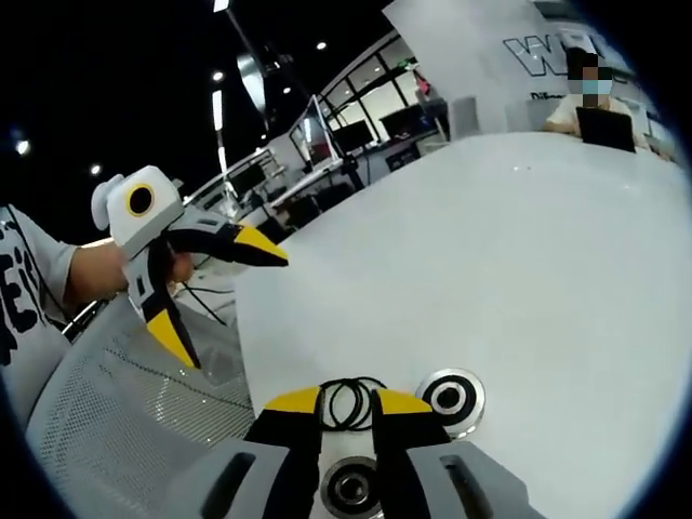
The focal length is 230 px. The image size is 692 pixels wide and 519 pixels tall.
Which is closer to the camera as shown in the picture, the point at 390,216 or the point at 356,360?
the point at 356,360

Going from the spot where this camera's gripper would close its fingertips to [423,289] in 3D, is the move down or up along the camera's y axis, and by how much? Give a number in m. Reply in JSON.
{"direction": "up", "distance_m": 0.048}

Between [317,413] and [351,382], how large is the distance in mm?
87

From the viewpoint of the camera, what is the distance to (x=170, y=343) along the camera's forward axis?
4.18 inches

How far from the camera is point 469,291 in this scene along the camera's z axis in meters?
0.18

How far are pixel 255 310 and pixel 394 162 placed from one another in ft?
6.53

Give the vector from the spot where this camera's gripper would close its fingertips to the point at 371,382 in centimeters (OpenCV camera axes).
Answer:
(1.3, 1.8, 3.1)

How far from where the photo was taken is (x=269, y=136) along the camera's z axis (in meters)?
4.20

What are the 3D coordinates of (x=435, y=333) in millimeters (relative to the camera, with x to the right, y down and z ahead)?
(68, 46, 166)

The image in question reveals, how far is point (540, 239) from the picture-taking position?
178mm

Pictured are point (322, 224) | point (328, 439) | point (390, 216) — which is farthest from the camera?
point (322, 224)

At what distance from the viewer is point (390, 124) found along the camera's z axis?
275.4 cm

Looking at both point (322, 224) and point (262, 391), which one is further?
point (322, 224)

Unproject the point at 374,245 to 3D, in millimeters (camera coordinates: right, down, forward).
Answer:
(39, -42, 331)

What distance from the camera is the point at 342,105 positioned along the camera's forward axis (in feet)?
11.48

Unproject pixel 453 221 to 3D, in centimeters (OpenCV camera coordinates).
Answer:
(14.6, -7.5, 28.8)

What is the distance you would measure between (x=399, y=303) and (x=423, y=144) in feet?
7.01

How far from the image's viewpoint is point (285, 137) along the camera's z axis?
13.865 feet

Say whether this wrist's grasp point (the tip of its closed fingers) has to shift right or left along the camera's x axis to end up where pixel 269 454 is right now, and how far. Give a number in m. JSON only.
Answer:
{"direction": "left", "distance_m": 0.029}

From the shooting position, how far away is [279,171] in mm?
4227

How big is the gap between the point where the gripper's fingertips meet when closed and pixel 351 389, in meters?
0.04

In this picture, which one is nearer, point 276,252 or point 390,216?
point 276,252

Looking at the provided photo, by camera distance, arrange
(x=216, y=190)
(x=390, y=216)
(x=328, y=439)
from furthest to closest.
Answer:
(x=216, y=190) → (x=390, y=216) → (x=328, y=439)

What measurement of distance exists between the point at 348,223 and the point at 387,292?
271 millimetres

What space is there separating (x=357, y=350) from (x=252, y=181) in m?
3.69

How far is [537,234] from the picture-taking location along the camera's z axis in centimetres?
18.6

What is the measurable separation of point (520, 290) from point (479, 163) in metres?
0.45
